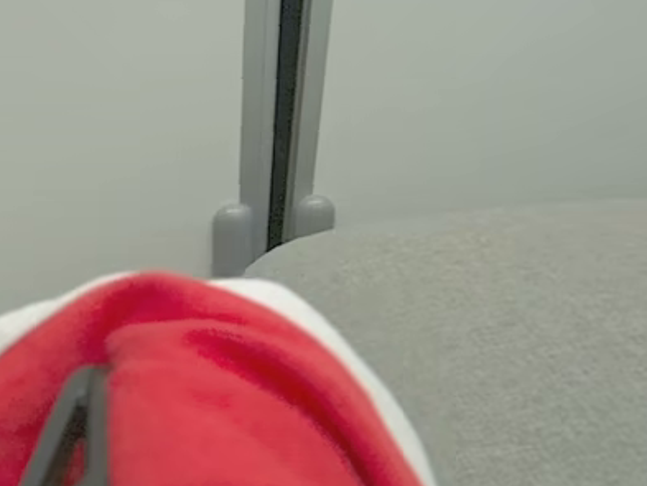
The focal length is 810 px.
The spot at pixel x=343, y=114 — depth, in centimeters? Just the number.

76.8

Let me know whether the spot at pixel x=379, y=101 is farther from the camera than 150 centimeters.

no

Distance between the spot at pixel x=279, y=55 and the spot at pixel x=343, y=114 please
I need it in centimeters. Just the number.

8.1

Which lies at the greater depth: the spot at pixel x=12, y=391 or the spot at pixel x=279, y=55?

spot at pixel x=279, y=55

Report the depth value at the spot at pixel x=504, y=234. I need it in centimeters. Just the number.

49.0

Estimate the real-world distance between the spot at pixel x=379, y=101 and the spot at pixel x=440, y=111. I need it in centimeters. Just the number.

6.0

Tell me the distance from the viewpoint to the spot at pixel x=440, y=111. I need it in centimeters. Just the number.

79.5

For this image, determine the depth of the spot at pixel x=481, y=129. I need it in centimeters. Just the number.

81.7

